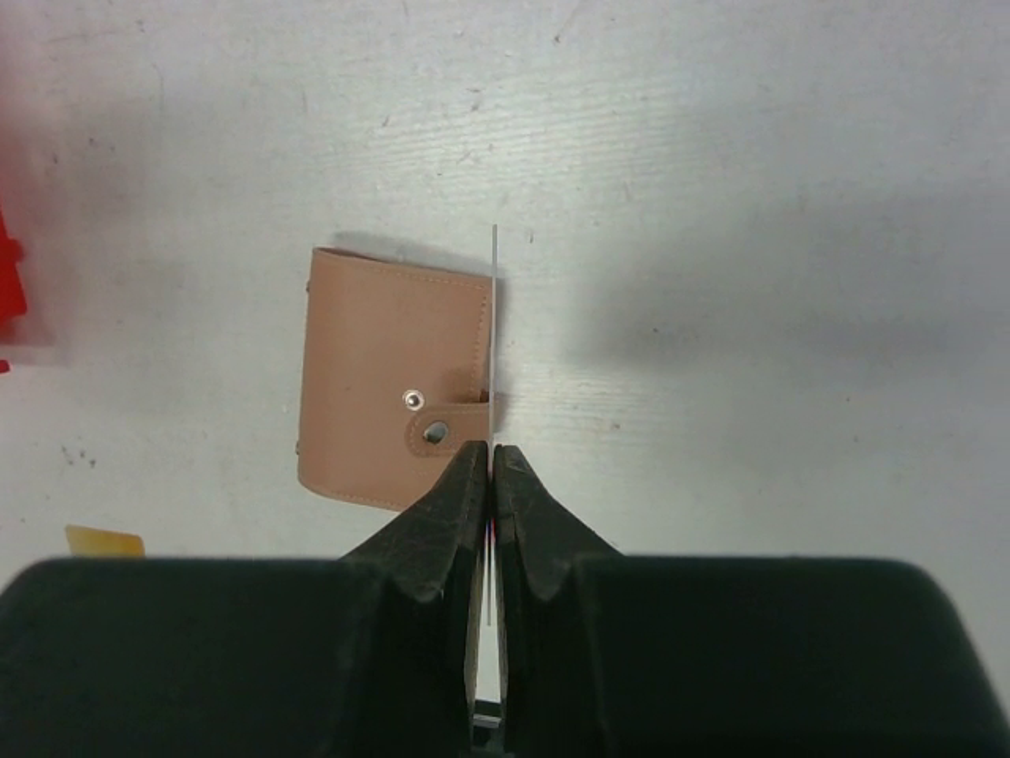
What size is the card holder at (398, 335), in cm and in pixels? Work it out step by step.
Real span ≈ 10.3 cm
Edge pixels: (388, 507), (405, 266)
Span in pixels = sqrt((405 - 388)^2 + (507 - 266)^2) = 242 px
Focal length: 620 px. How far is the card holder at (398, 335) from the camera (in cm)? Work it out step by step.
Distance = focal length * real span / span in pixels = 620 * 10.3 / 242 = 26.4 cm
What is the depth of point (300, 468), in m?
0.272
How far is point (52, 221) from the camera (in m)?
0.292
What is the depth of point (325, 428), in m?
0.262
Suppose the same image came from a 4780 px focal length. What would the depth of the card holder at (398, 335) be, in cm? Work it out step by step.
Distance = focal length * real span / span in pixels = 4780 * 10.3 / 242 = 203.4 cm
